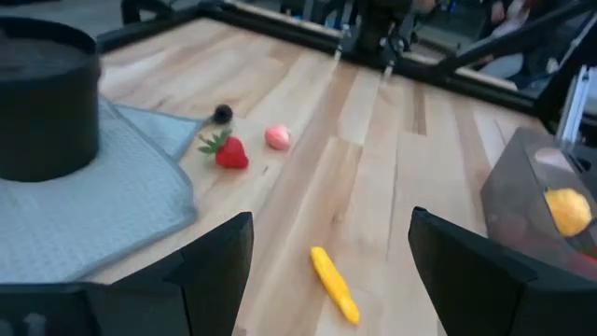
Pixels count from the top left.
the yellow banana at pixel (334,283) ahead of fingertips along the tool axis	3.7 in
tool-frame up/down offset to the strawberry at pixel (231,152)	down 1.3 in
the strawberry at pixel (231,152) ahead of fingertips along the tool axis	7.8 in
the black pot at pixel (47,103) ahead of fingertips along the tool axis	4.8 in
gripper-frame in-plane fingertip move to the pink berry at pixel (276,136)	left 1.6 in and down 1.1 in
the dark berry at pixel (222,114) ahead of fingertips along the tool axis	10.9 in
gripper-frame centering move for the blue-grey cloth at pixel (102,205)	left 7.0 in and down 2.2 in
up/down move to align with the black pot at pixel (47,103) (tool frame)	up 1.1 in
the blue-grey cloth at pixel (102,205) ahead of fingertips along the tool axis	5.0 in
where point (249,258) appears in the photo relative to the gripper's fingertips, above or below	below
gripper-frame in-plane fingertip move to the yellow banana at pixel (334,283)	right 0.6 in and down 4.2 in
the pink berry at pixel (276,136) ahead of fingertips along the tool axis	9.9 in
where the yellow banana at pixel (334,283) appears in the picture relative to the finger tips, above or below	below
